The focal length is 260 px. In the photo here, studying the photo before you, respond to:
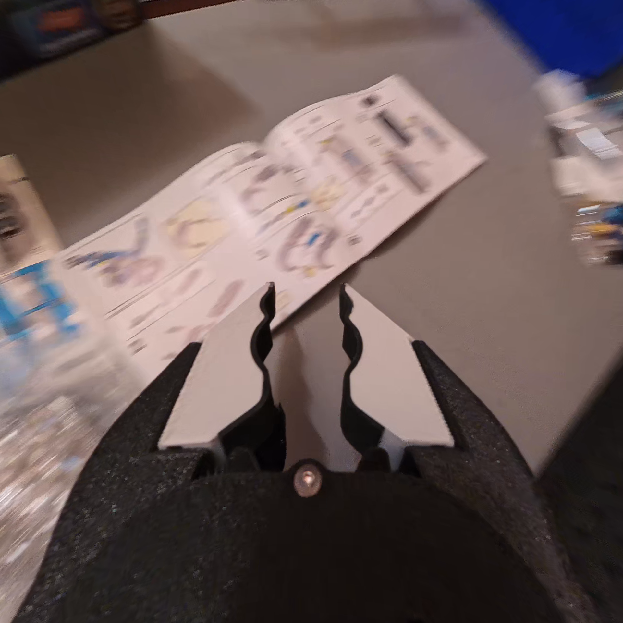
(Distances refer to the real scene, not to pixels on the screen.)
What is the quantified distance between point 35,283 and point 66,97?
0.497 ft

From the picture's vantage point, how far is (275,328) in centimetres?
18.8

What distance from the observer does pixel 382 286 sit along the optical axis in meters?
0.214

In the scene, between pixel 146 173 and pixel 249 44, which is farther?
pixel 249 44

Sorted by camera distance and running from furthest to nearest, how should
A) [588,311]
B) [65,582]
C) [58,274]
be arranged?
[588,311]
[58,274]
[65,582]

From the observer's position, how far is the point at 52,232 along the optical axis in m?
0.176

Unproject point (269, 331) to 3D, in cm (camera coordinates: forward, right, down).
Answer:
(10.2, -1.7, 0.8)

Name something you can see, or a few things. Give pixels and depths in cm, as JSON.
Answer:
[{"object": "open instruction booklet", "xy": [269, 202], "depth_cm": 19.7}, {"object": "grey table", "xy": [438, 303], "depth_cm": 22.0}]

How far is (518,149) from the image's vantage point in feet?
0.949

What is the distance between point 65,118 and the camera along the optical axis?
197 millimetres

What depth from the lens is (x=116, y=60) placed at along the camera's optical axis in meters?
0.218

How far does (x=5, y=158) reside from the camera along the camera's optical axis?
181 millimetres

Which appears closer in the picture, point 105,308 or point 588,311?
point 105,308

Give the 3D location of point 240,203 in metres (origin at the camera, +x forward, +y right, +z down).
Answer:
(0.196, -0.053, -0.081)

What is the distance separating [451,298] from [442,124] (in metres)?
0.191

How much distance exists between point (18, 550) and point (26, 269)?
6.03 inches

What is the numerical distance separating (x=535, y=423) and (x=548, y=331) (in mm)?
83

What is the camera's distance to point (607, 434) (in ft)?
0.655
